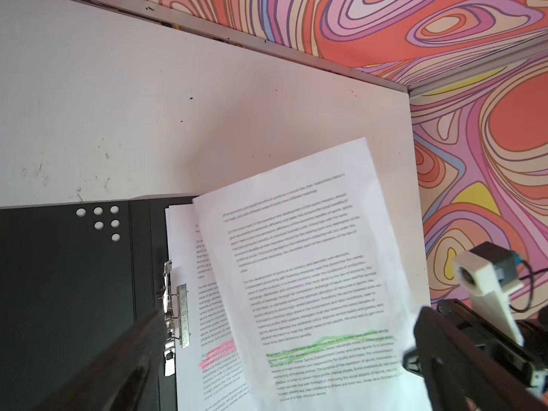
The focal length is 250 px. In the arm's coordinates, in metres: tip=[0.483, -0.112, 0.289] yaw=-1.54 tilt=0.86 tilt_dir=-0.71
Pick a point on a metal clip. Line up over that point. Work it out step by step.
Metal clip: pixel (174, 312)
Going straight down, the gripper lands at: (143, 253)
Error right in the picture ≈ 0.040 m
Error up in the picture ≈ -0.072 m
Picture right, in the arm's axes = (cos(yaw), sin(yaw)) = (cos(-1.54), sin(-1.54)) = (0.031, -1.000)
Picture up, in the arm's axes = (-sin(yaw), cos(yaw)) = (1.000, 0.031)
Move = error right × picture right + error up × picture up = 0.040 × (0.031, -1.000) + (-0.072) × (1.000, 0.031) = (-0.071, -0.042) m
Goal = tip + move = (0.483, -0.112) + (-0.071, -0.042) = (0.412, -0.154) m
Length of the move = √((-0.071)² + (-0.042)²) = 0.082 m
Lined up to begin with (within 0.02 m)? 0.082 ≥ 0.02, so no
